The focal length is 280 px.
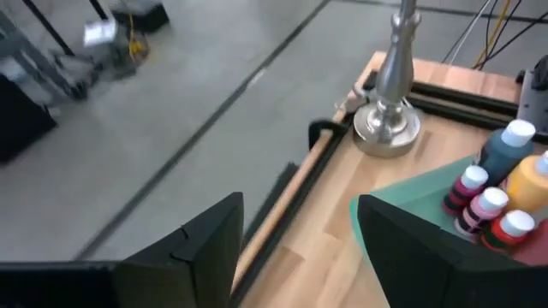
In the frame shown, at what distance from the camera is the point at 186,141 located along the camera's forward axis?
184.6 centimetres

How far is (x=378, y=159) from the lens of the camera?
538 millimetres

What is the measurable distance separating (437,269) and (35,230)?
2.162 meters

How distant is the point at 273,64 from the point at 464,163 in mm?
1893

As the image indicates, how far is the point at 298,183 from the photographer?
519 millimetres

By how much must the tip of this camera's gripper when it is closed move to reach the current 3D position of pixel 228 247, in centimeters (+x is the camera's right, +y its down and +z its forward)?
(-2.5, 0.9, -2.5)

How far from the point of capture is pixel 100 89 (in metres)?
2.365

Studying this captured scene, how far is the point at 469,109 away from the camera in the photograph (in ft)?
1.846

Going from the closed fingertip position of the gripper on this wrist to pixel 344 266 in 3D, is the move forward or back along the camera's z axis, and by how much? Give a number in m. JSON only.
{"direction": "forward", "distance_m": 0.320}

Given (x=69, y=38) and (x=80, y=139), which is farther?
(x=69, y=38)

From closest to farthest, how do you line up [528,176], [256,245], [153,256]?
[153,256] → [528,176] → [256,245]

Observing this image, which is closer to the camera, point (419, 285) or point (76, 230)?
point (419, 285)

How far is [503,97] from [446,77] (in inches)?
4.70

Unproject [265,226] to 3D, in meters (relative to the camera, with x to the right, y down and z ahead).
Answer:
(-0.020, 0.121, 0.482)

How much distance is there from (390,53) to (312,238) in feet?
1.054

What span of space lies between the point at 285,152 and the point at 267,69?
0.833m

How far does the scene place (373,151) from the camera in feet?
1.759

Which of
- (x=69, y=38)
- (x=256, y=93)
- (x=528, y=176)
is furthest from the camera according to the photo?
(x=69, y=38)

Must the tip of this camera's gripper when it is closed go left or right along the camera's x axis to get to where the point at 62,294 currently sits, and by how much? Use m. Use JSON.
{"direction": "left", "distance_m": 0.039}

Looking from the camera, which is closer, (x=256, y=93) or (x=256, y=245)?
(x=256, y=245)

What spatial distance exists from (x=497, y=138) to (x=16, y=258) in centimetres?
216.2

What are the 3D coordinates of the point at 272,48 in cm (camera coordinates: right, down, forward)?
(-3.1, -91.1, 232.4)

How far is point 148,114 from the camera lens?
207.6 centimetres

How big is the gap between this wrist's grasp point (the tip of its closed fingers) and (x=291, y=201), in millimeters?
395

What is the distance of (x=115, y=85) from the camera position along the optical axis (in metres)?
2.366

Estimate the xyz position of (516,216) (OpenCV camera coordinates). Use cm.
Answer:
(29.5, 7.4, 33.7)

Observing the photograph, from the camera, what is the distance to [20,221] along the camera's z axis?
65.61 inches
